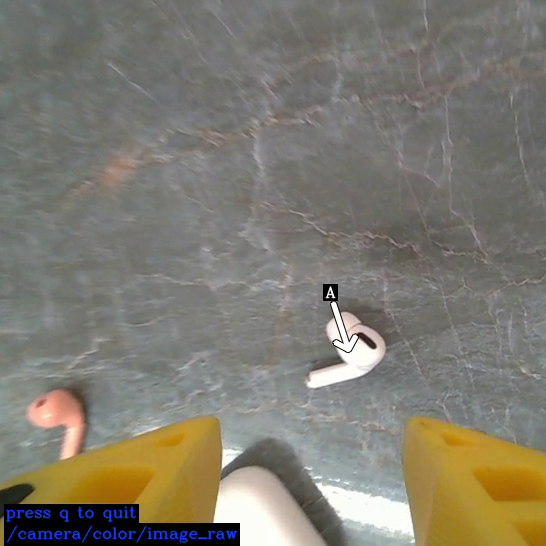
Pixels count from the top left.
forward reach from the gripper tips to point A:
5.7 centimetres.
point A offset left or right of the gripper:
Right by 1.3 centimetres.
